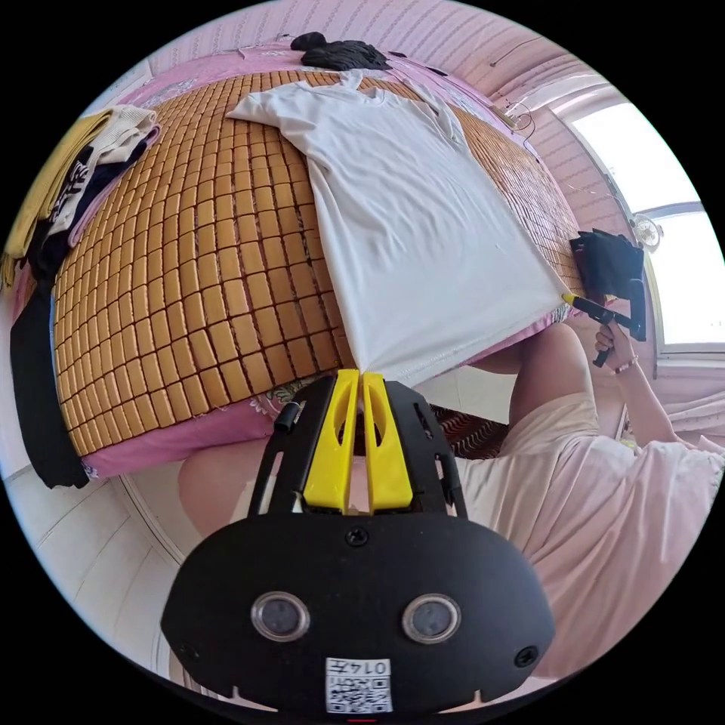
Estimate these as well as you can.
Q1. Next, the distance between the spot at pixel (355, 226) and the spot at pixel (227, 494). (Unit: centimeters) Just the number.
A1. 33.5

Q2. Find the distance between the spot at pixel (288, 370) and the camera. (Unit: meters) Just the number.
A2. 0.209

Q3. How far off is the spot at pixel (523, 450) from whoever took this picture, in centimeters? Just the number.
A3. 27.6

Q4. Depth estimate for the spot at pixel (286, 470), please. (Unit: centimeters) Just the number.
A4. 6.6

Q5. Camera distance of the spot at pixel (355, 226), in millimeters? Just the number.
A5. 222

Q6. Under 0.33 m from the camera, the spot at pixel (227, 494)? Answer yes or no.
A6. yes

